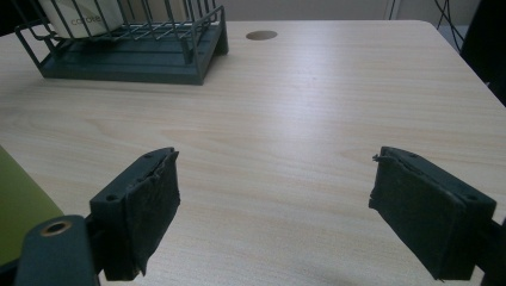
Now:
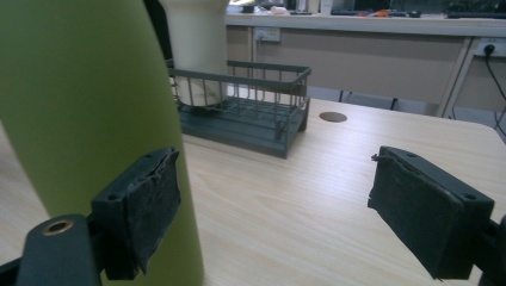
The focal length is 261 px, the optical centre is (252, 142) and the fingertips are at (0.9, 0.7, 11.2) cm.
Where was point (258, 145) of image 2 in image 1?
[164, 75]
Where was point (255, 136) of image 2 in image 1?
[161, 64]
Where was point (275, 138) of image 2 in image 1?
[185, 63]
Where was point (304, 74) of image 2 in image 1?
out of view
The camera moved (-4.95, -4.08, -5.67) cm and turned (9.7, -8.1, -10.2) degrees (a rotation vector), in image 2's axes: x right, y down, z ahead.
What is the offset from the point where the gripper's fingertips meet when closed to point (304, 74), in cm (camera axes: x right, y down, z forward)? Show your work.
Same point in image 1: out of view, so can't triangulate
Depth ≈ 34.1 cm
Right of the camera ≈ 6.9 cm
Down from the camera ≈ -9.0 cm
Offset = (right, down, depth) - fingertips = (6.9, -9.0, 34.1) - (0.9, 0.7, 11.2) = (6.0, -9.7, 22.9) cm
Would the fingertips close on that exact spot? no
